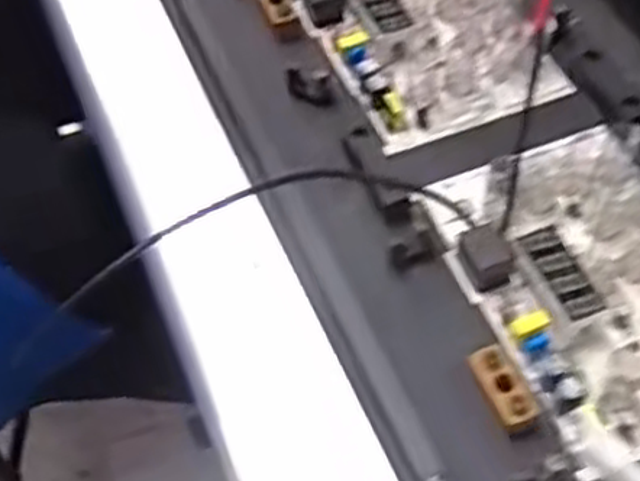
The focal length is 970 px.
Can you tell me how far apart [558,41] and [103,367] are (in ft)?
1.437

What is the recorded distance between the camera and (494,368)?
0.334 metres

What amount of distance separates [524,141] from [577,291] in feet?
0.283

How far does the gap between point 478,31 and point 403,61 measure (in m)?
0.041

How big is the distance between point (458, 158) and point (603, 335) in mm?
100

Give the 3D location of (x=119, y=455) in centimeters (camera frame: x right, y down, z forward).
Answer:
(-23.8, 25.6, 115.8)

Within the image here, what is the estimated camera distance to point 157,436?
117.3 cm

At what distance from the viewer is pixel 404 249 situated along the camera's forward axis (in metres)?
0.368

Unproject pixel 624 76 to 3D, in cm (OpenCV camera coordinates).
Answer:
(13.8, -7.4, 43.6)

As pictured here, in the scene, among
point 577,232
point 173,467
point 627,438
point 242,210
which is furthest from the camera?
point 173,467

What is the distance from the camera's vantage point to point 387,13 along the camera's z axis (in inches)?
17.82

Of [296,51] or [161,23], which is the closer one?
[296,51]

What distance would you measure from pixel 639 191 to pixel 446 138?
0.277 ft

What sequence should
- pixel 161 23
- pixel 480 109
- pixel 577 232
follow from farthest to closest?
pixel 161 23 > pixel 480 109 > pixel 577 232

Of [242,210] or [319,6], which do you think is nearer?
[319,6]

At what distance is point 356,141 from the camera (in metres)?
0.402

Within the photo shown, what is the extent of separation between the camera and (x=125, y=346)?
0.718 m

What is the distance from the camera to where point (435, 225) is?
1.246 feet

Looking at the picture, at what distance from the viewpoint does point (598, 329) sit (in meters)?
0.350

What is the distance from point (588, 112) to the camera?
0.419m

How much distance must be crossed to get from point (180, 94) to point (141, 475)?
1.473ft

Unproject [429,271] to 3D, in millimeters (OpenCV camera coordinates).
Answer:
(43, 12, 376)

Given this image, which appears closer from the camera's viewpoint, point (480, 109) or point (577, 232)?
point (577, 232)
